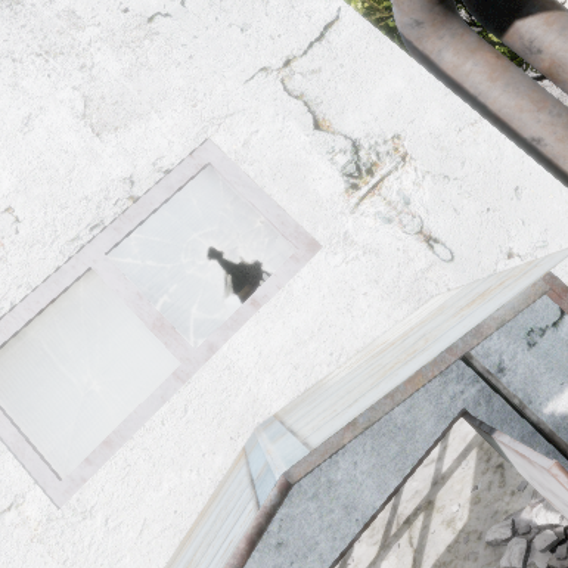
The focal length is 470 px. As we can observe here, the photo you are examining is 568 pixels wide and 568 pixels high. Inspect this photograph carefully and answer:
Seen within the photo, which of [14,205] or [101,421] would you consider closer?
[14,205]

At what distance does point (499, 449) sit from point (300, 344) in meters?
1.51

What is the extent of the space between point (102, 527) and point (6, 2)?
4.41 meters

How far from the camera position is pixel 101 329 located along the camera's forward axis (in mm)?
13058

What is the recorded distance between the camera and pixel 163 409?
3445 mm

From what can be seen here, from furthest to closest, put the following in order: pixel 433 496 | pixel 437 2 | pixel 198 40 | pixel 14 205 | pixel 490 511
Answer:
pixel 433 496, pixel 490 511, pixel 437 2, pixel 198 40, pixel 14 205

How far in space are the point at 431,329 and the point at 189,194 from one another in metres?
8.36

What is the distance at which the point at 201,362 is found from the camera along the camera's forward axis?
11.7 feet

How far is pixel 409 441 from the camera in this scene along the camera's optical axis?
363 cm

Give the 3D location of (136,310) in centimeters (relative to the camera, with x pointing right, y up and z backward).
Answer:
(-115, -20, -358)

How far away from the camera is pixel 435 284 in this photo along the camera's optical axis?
3.87m

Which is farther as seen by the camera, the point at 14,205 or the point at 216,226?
the point at 216,226

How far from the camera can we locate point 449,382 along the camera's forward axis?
12.3 ft

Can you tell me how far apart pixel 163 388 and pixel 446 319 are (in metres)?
2.05

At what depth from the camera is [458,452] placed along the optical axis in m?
8.32

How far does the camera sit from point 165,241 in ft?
37.6

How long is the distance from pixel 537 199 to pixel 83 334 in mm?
11019

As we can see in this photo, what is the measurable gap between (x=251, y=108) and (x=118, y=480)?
3.08 meters

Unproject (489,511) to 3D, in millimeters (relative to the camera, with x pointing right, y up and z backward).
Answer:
(2591, -2884, -6561)

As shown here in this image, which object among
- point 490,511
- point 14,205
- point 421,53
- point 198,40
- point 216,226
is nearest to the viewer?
point 14,205

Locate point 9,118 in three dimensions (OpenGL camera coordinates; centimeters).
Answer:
(-230, 139, -367)

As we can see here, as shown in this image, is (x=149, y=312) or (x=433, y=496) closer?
(x=149, y=312)

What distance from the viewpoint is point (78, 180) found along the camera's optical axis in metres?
3.66
